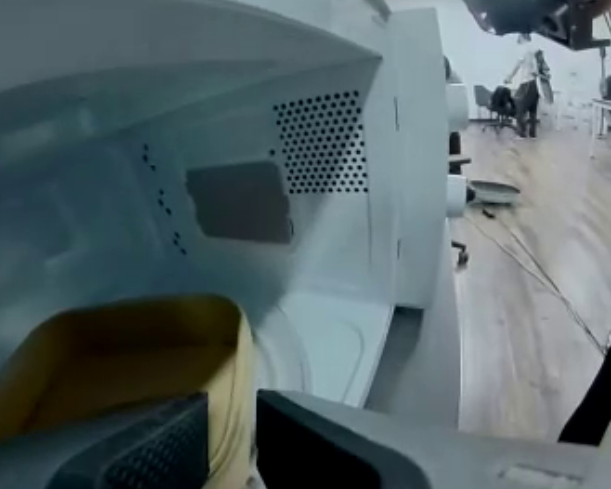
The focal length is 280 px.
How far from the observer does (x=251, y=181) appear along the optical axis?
21.1 cm

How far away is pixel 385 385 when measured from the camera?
0.214 meters

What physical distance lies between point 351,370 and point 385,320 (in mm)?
52

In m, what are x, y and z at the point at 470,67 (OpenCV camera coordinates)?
(2.623, -2.624, 3.774)

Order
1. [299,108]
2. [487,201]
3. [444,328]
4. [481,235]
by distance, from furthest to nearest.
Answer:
[487,201] → [481,235] → [444,328] → [299,108]

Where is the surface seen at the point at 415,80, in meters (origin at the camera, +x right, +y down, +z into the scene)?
(0.077, -0.107, 0.174)

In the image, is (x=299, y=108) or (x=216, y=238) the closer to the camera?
(x=299, y=108)

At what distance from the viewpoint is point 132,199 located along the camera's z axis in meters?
0.261

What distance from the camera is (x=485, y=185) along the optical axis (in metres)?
2.183

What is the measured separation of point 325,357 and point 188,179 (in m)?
0.189

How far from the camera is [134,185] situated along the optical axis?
25.8cm

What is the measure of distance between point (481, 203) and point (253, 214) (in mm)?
2377

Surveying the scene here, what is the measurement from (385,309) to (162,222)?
23.8 centimetres

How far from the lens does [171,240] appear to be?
0.944 ft

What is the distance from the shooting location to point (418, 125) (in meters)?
0.188

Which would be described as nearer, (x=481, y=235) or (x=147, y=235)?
(x=147, y=235)

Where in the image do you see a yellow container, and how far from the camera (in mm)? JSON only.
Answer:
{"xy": [108, 348], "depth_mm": 159}

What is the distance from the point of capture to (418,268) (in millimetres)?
240
